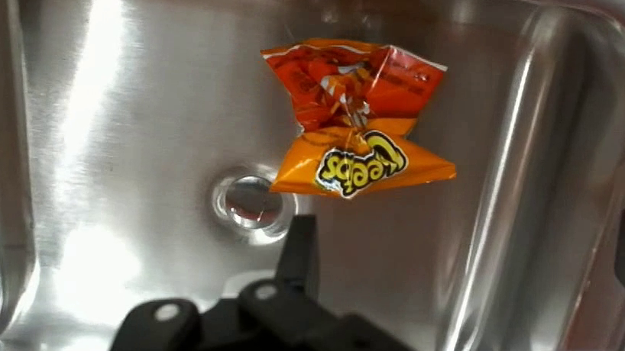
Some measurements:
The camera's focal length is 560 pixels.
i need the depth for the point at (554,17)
315mm.
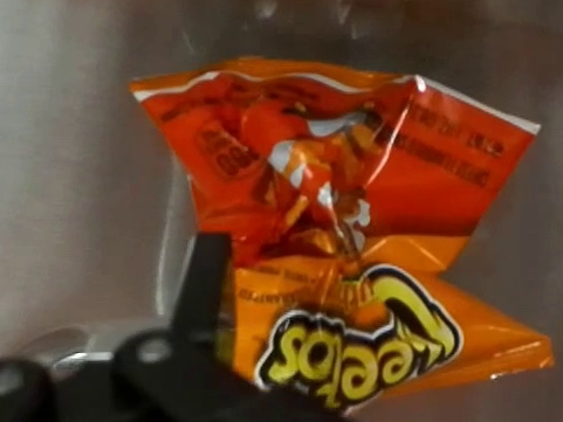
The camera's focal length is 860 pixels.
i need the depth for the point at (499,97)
266mm.
